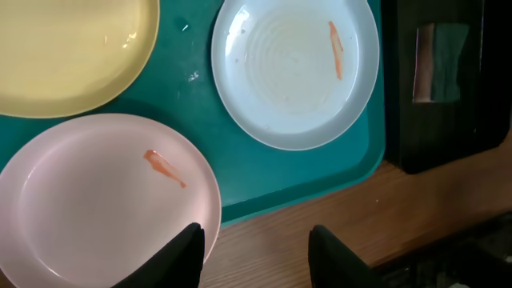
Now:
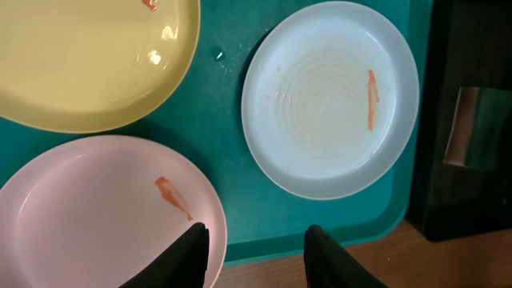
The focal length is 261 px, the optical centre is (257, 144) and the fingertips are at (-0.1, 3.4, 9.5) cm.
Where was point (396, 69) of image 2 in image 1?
[354, 17]
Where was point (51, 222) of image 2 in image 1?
[53, 202]
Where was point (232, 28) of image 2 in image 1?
out of view
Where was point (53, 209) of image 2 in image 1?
[53, 190]
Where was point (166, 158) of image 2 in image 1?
[151, 131]
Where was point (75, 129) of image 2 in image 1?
[58, 113]
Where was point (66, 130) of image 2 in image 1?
[49, 115]
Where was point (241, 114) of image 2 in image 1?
[214, 81]
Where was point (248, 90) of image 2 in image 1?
[217, 55]
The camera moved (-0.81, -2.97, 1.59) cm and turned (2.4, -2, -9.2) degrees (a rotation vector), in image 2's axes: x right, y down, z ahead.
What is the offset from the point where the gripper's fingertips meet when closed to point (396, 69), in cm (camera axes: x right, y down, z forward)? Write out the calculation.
Same point in image 1: (354, 17)
Lens distortion: small
Corrected for the turn = (354, 17) rotated by (-2.4, 2, 9.2) degrees = (381, 46)
Disparity in y = 46 - 69 = -23 px
Pixels from centre = 46 - 144 = -98 px
Depth = (focal length * move down - pixels from centre * move ahead) / disparity = (261 * (-2.97) - (-98) * 1.59) / (-23) = (-775.17 - (-155.82)) / (-23) = -619.35 / (-23) = 26.9 cm
Right of the camera ~ 14.5 cm
Down from the camera ~ -7.9 cm
Offset = (right, down, depth) - fingertips = (14.5, -7.9, 26.9) - (-0.1, 3.4, 9.5) = (14.6, -11.3, 17.4) cm
Would the fingertips close on that exact spot? no
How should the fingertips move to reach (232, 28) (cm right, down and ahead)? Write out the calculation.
Same point in image 1: out of view, so can't triangulate
Depth ~ 22.9 cm
Right of the camera = (x - centre x) * depth / focal length = (232 - 257) * 22.9 / 261 = -2.2 cm
Down from the camera = (y - centre y) * depth / focal length = (28 - 144) * 22.9 / 261 = -10.2 cm
Offset = (right, down, depth) - fingertips = (-2.2, -10.2, 22.9) - (-0.1, 3.4, 9.5) = (-2.1, -13.6, 13.4) cm
Would the fingertips close on that exact spot? no
